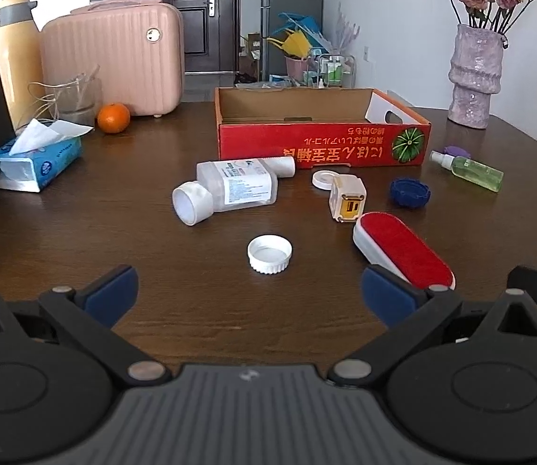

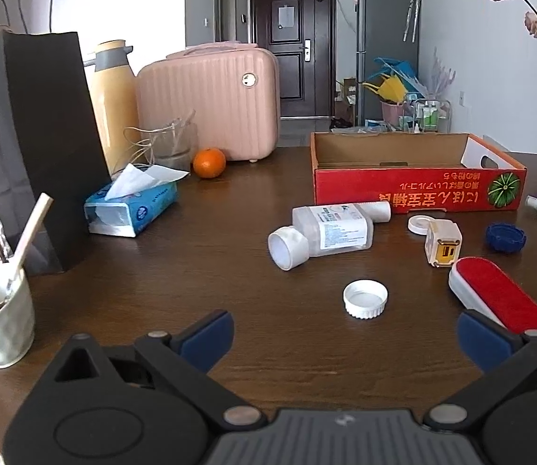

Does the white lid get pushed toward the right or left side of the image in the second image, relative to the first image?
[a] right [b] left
a
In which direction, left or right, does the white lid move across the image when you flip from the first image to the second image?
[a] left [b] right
b
